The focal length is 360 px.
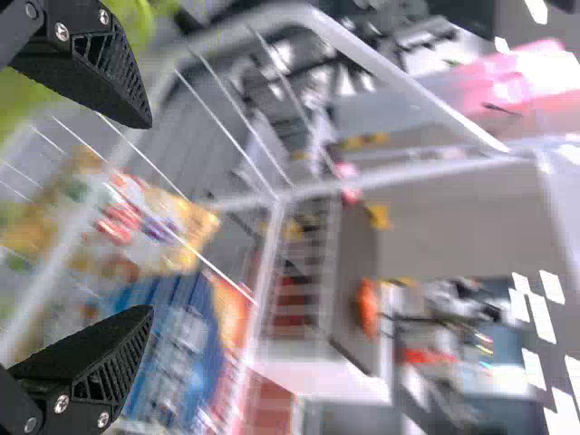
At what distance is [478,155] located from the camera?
0.435m

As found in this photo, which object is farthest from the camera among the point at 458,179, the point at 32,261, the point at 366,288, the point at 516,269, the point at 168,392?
the point at 516,269

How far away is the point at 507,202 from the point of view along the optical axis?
168.0 cm

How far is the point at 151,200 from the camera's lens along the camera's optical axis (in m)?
0.561

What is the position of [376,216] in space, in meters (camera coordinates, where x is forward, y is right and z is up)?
(1.915, 0.441, -0.004)

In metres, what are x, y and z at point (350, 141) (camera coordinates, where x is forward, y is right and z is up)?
(2.382, 0.374, 0.492)

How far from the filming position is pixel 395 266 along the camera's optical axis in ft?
7.391

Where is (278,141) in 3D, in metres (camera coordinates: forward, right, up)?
(2.426, -0.104, 0.500)

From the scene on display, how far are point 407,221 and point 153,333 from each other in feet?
5.624

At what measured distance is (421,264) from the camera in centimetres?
219.0

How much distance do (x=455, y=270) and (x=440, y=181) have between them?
726mm

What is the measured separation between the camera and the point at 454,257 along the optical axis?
2083 mm

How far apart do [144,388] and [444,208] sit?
1.718 m

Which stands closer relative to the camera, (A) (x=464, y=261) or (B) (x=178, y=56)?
(B) (x=178, y=56)

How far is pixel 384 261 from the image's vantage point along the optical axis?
2.229 m

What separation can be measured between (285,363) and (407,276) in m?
1.034

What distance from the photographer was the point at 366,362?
1.411 m

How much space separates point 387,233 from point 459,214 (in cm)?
39.7

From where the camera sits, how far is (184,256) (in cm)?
54.9

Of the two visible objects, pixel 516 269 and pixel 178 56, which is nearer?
pixel 178 56

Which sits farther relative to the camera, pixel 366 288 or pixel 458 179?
pixel 458 179

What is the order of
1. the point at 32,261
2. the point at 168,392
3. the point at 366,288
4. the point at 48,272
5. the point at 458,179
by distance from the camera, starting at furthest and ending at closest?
the point at 458,179 → the point at 366,288 → the point at 32,261 → the point at 168,392 → the point at 48,272

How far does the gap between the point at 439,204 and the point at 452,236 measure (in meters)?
0.264
